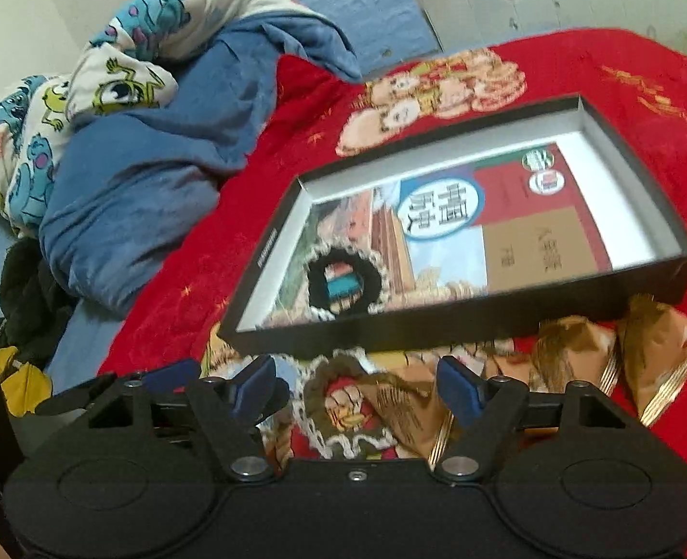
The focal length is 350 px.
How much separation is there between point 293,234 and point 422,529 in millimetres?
338

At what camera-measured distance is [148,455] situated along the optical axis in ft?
0.177

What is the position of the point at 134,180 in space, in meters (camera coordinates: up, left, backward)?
(0.152, 0.326, -0.477)

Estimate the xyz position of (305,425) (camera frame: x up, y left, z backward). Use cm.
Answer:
(-8.7, 2.3, -20.2)

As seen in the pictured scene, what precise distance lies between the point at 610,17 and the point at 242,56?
38.63 inches

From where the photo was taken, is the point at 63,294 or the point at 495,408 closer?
the point at 495,408

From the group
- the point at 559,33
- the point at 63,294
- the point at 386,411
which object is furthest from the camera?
the point at 63,294

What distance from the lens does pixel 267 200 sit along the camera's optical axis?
0.481m

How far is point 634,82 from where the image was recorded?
0.273m

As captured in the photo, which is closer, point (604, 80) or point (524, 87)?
point (604, 80)

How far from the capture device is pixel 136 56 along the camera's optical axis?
51.7 cm

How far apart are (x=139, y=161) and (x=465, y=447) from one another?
57.4 centimetres

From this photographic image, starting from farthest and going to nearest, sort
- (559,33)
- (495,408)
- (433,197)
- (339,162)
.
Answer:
(559,33) → (339,162) → (433,197) → (495,408)

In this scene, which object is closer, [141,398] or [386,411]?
[141,398]

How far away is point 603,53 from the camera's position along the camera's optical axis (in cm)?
35.6

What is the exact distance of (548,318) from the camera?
0.542 ft

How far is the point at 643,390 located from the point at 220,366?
0.301 meters

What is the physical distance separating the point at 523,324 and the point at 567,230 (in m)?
0.084

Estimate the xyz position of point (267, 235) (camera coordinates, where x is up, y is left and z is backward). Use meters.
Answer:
(0.042, 0.073, -0.337)

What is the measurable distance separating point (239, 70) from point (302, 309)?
1.941 ft

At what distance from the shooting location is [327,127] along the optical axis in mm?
563

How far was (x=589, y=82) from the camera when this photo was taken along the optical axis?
315 millimetres

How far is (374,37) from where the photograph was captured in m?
0.811
